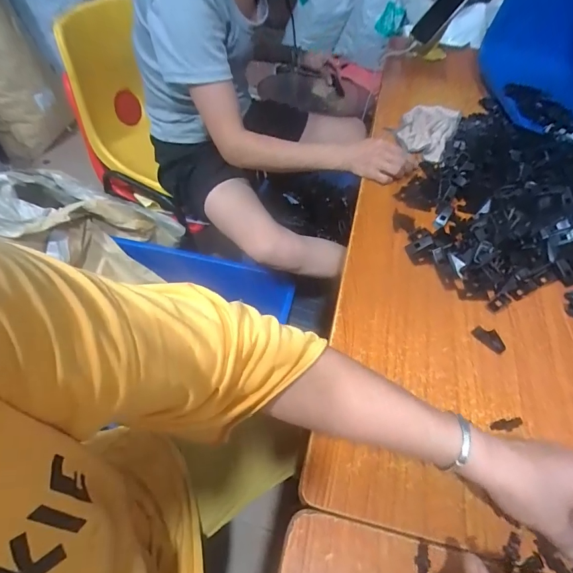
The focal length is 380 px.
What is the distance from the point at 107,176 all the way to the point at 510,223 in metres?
0.950

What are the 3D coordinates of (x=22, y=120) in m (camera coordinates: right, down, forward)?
(-1.126, -0.709, 1.631)

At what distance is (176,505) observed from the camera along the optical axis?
450mm

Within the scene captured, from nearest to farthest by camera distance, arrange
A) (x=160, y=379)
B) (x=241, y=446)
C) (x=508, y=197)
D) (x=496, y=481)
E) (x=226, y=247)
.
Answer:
(x=160, y=379)
(x=496, y=481)
(x=241, y=446)
(x=508, y=197)
(x=226, y=247)

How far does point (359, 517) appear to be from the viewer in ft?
1.182

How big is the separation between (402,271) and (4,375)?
49.0cm

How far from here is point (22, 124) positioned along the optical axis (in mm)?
1642

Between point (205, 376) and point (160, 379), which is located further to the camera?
point (205, 376)

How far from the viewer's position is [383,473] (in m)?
0.384

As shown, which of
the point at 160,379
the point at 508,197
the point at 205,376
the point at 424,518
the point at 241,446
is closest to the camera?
the point at 160,379

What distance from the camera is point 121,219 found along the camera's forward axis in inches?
36.80

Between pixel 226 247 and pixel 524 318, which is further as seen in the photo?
pixel 226 247

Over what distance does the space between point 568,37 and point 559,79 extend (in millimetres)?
92

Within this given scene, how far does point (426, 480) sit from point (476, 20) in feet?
5.773

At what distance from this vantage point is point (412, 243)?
58.0 centimetres

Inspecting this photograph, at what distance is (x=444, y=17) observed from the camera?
1023 mm

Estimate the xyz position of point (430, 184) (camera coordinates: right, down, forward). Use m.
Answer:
(0.250, -0.178, 0.663)

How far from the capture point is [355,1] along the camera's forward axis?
6.905 ft

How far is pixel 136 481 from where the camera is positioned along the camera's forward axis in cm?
43.6

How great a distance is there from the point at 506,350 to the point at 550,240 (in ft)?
0.707

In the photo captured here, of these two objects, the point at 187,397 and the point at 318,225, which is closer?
the point at 187,397

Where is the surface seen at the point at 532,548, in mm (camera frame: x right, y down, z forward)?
(224, 240, 349)

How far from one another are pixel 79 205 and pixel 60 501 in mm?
827
